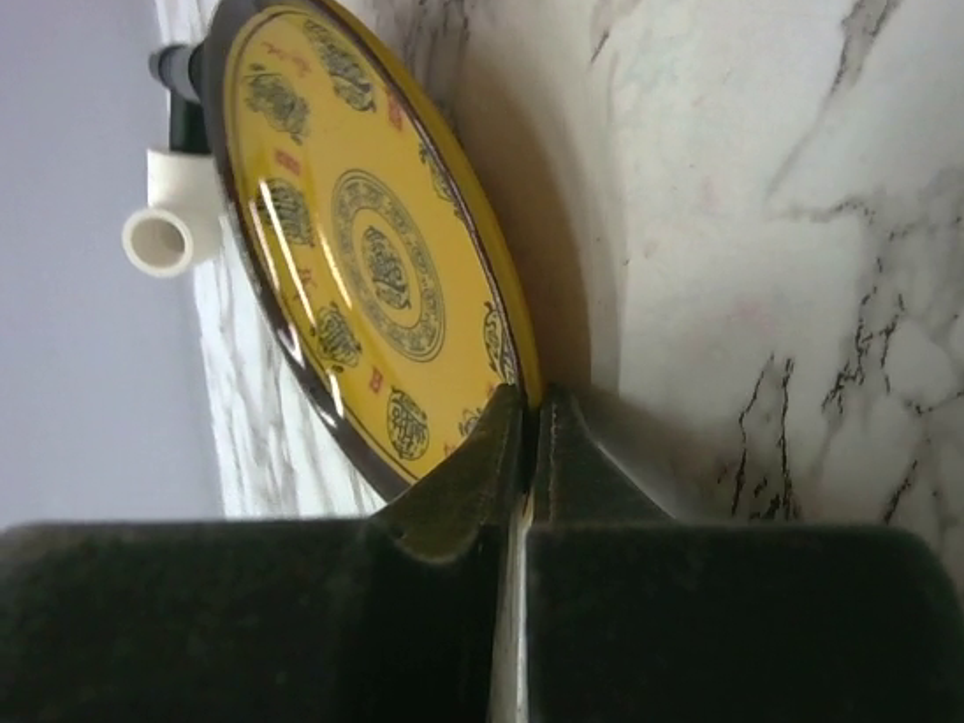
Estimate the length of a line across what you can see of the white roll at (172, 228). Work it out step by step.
Actual size ~ 5.8 cm
Edges: (167, 276), (181, 154)
Apparent size = sqrt((181 - 167)**2 + (276 - 154)**2) = 123 px
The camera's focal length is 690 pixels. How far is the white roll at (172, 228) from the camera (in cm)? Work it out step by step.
Depth = focal length * actual size / apparent size = 690 * 5.8 / 123 = 32.5 cm
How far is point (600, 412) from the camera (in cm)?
14.4
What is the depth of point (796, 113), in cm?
9.6
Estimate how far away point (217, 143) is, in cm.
20.2
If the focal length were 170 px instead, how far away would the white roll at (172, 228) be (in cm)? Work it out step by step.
Depth = focal length * actual size / apparent size = 170 * 5.8 / 123 = 8.0 cm
